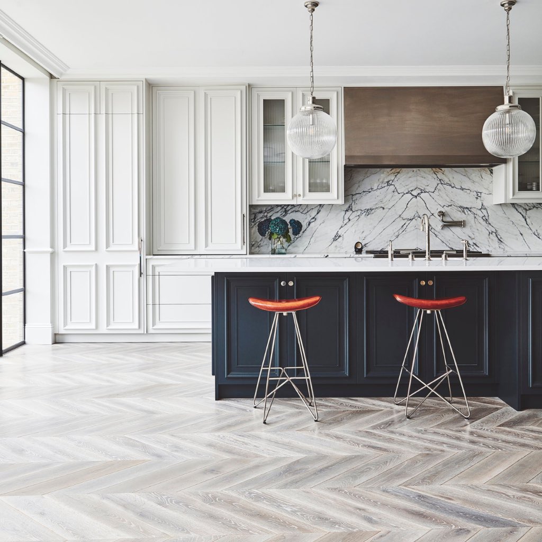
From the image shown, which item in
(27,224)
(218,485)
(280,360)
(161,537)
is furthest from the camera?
(27,224)

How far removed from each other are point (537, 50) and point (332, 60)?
1.85 m

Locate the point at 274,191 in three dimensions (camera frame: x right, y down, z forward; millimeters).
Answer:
(36, -834, 5215)

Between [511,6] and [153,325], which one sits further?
[153,325]

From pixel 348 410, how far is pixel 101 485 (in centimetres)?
152

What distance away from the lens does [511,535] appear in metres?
1.73

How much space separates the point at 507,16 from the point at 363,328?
250 cm

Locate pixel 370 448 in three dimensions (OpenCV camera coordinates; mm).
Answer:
(496, 882, 2473)

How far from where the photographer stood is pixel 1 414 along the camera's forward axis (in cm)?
299

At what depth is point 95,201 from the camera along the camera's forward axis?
4.99 meters

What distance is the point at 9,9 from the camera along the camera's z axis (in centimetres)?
366

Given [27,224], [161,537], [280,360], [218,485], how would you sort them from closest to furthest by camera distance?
1. [161,537]
2. [218,485]
3. [280,360]
4. [27,224]

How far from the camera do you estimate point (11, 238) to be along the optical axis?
4723mm

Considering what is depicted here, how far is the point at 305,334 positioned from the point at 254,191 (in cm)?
237

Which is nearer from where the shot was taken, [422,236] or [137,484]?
[137,484]

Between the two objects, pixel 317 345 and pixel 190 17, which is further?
pixel 190 17

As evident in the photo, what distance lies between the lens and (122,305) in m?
5.03

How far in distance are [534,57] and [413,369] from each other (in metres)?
3.44

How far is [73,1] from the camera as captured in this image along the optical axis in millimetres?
3555

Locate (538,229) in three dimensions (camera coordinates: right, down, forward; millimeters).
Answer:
(2989, -464, 5562)

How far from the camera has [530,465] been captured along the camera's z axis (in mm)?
2275

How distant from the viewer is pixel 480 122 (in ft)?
16.6

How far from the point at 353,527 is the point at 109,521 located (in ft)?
2.92
